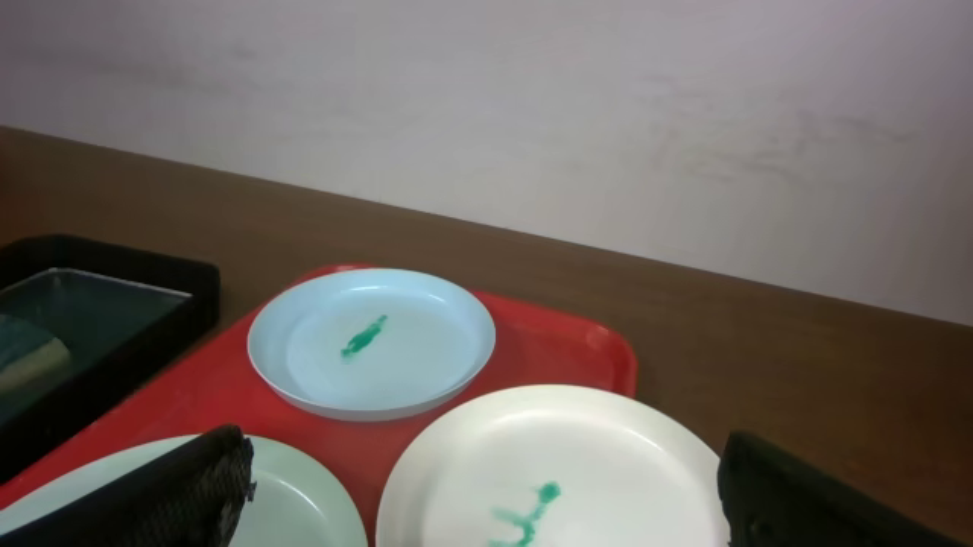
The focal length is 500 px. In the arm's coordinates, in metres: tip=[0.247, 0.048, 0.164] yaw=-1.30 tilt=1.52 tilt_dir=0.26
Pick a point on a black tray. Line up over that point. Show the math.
Black tray: pixel (123, 301)
Spot straight below the gripper: below the picture
Offset right in the picture ≈ -0.288 m
Offset up in the picture ≈ 0.282 m
Picture right, in the arm's axes = (cos(yaw), sin(yaw)) = (cos(-1.30), sin(-1.30)) = (0.267, -0.964)
Picture up, in the arm's axes = (-sin(yaw), cos(yaw)) = (0.964, 0.267)
Move = offset right · picture right + offset up · picture up = -0.288 · (0.267, -0.964) + 0.282 · (0.964, 0.267) = (0.195, 0.353) m
New position = tip + move = (0.247, 0.048) + (0.195, 0.353) = (0.442, 0.401) m
Length of the move = √(0.195² + 0.353²) = 0.403 m
Lined up before moving (within 0.02 m)? 0.403 ≥ 0.02, so no
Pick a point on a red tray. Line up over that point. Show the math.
Red tray: pixel (558, 348)
Spot straight below the gripper: below the picture
Offset right in the picture ≈ 0.081 m
Offset up in the picture ≈ 0.276 m
Picture right, in the arm's axes = (cos(yaw), sin(yaw)) = (cos(-1.30), sin(-1.30)) = (0.267, -0.964)
Picture up, in the arm's axes = (-sin(yaw), cos(yaw)) = (0.964, 0.267)
Move = offset right · picture right + offset up · picture up = 0.081 · (0.267, -0.964) + 0.276 · (0.964, 0.267) = (0.288, -0.004) m
New position = tip + move = (0.247, 0.048) + (0.288, -0.004) = (0.535, 0.044) m
Length of the move = √(0.288² + (-0.004)²) = 0.288 m
Lined up before moving (within 0.02 m)? 0.288 ≥ 0.02, so no
